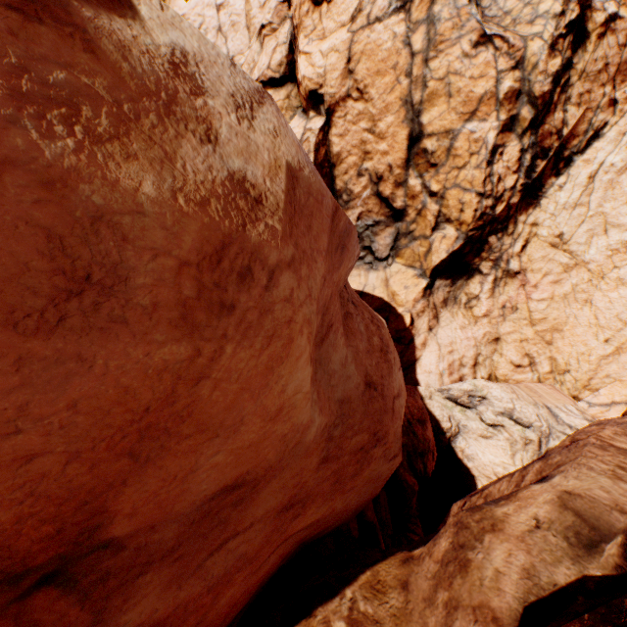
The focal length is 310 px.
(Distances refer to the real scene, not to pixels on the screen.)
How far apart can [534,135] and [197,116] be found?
21.5 metres

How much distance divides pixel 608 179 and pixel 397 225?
12.0 metres

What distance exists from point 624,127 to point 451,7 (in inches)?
461

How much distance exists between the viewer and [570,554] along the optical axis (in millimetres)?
4613

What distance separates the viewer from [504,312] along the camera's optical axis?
795 inches

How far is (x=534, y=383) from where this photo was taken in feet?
61.9

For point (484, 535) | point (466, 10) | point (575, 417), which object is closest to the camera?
point (484, 535)

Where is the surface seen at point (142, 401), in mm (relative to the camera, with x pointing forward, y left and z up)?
(1811, 987, -506)

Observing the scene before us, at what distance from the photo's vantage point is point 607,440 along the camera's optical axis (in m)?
6.58

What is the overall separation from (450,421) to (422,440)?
4.05 meters

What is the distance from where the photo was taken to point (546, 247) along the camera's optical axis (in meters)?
19.5

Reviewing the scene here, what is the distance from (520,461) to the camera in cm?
1625

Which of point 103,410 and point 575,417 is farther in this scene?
point 575,417

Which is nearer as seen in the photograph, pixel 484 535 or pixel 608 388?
pixel 484 535

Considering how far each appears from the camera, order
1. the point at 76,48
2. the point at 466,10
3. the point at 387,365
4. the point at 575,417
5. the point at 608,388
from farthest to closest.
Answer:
the point at 608,388
the point at 575,417
the point at 466,10
the point at 387,365
the point at 76,48

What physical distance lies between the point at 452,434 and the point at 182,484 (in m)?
18.6

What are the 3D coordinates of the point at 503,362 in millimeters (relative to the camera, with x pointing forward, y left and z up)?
(20234, -12235, -3193)

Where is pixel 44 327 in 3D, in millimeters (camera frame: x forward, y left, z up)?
(1289, 1106, -58)

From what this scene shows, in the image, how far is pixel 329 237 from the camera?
3514 millimetres

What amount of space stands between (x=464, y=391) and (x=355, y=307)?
14.5 metres

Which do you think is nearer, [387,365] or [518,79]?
[387,365]

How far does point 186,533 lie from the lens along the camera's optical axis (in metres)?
2.98

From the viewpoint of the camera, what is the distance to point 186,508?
9.35ft
